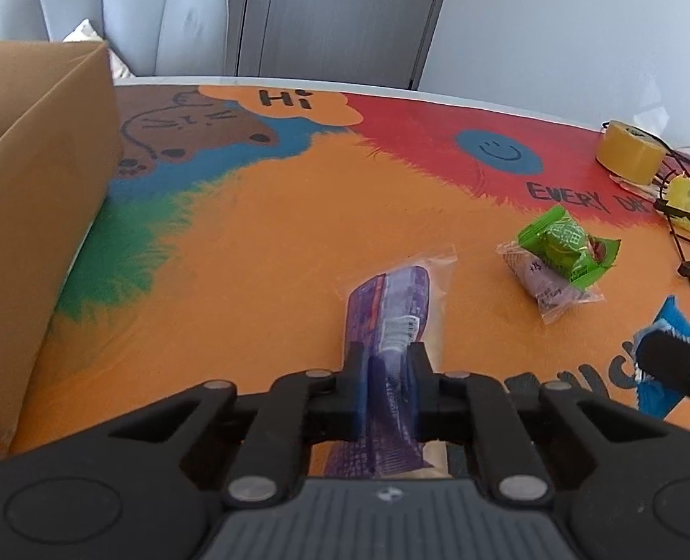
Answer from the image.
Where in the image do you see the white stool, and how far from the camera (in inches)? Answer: I don't see the white stool anywhere in the frame.
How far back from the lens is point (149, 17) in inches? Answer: The depth is 27.9 in.
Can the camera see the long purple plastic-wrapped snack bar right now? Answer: Yes.
